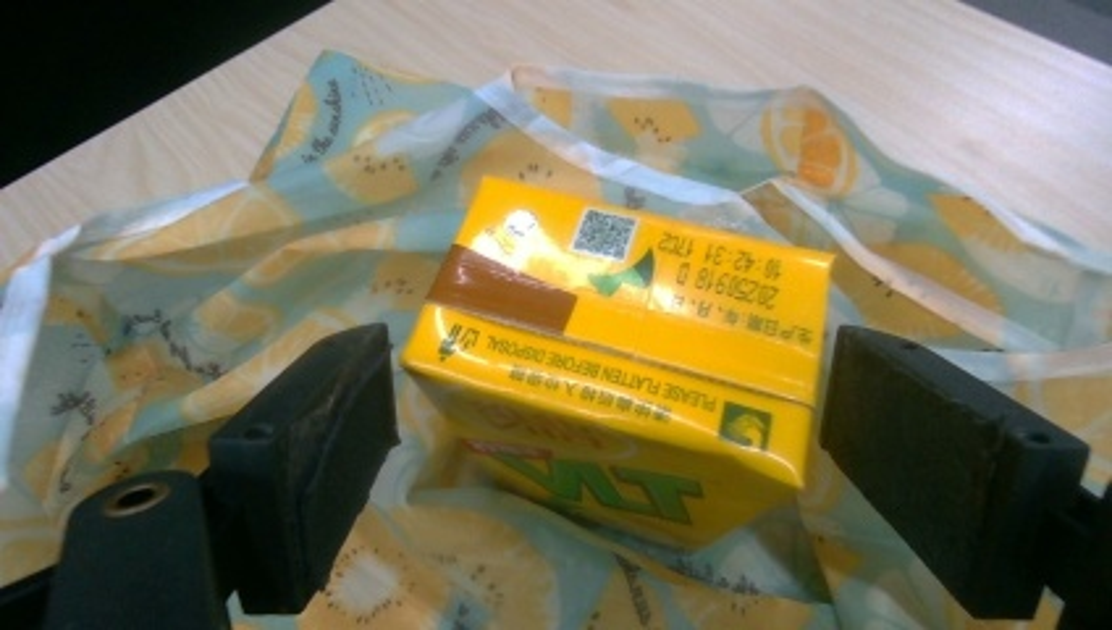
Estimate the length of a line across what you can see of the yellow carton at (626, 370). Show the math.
Real span ~ 6.2 cm
Edge pixels: (418, 323), (812, 413)
Span in pixels = sqrt((812 - 418)**2 + (413 - 323)**2) = 404 px
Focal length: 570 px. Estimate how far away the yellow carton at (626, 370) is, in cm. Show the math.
Depth = focal length * real span / span in pixels = 570 * 6.2 / 404 = 8.7 cm
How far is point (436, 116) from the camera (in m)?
0.17
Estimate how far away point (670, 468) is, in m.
0.10
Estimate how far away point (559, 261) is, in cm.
9.6
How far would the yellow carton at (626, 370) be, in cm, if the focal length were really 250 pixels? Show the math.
Depth = focal length * real span / span in pixels = 250 * 6.2 / 404 = 3.8 cm
